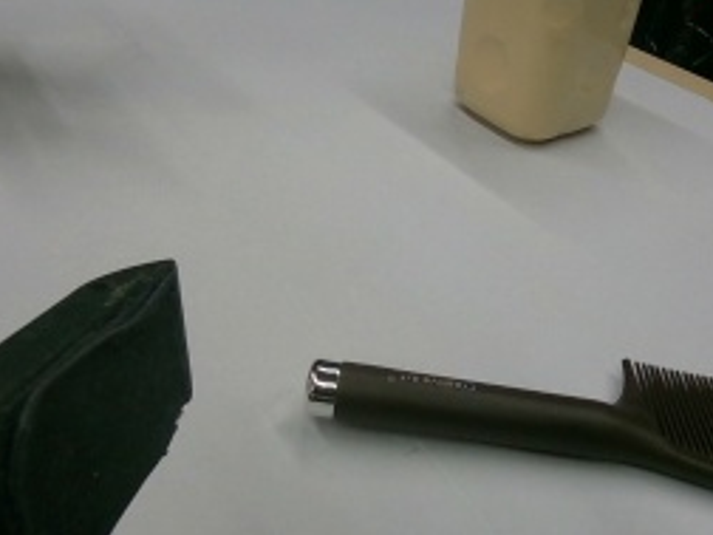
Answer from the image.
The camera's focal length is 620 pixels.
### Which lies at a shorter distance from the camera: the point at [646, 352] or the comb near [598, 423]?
It looks like the comb near [598, 423] is nearer.

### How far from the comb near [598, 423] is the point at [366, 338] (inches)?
3.6 inches

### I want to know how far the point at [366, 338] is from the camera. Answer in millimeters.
239 millimeters.

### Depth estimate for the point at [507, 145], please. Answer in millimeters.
367 millimeters from the camera.

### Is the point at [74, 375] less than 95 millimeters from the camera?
yes

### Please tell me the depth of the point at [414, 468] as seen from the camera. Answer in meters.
Its depth is about 0.197 meters.

